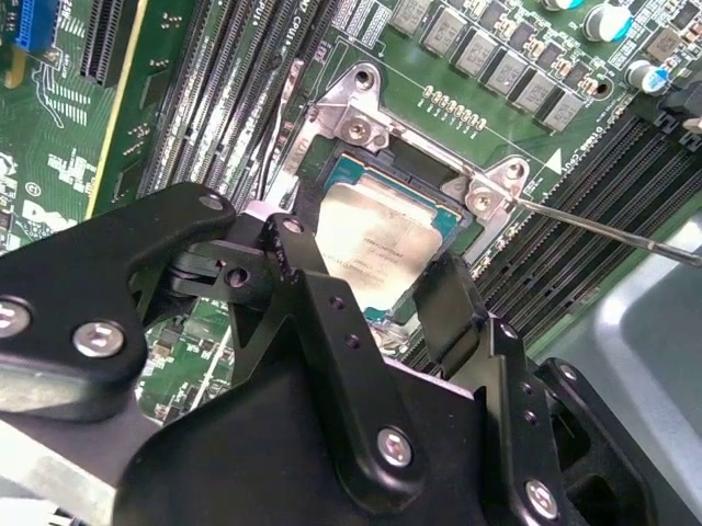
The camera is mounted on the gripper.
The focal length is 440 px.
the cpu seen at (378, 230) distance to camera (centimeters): 15
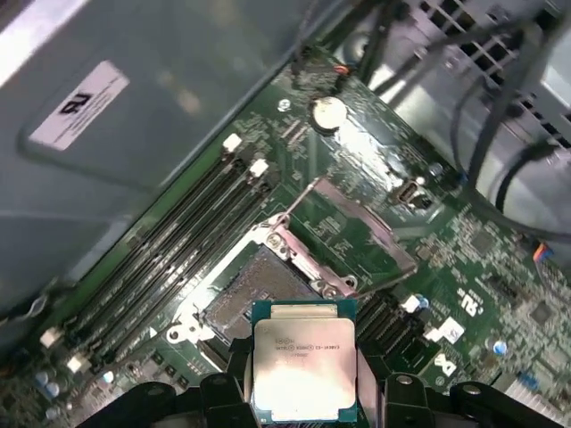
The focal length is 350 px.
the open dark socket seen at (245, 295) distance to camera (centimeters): 21
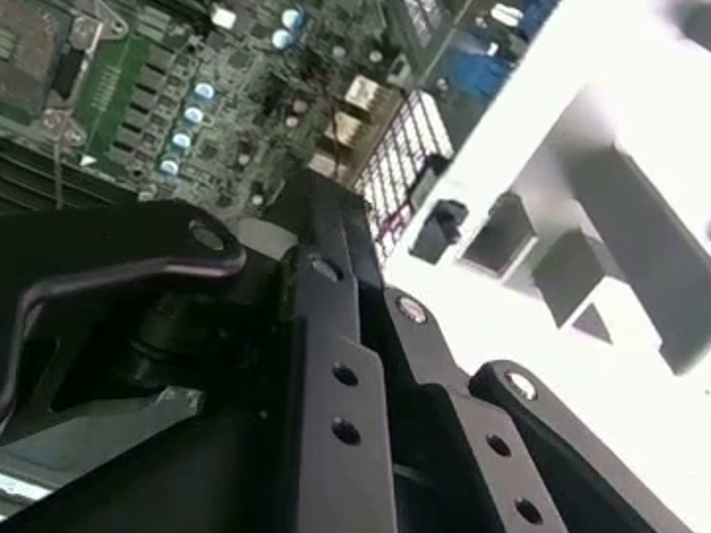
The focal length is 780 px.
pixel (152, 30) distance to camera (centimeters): 33
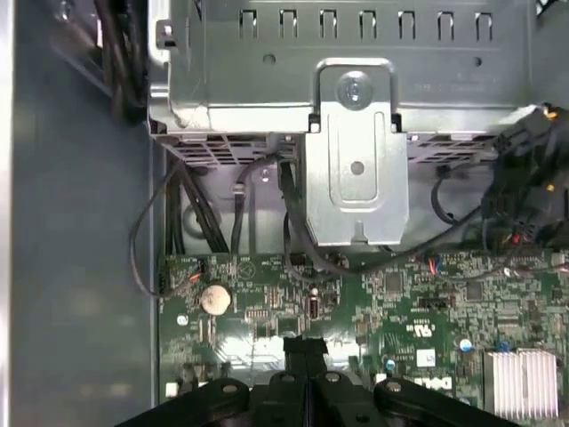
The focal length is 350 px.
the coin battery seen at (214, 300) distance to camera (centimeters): 24
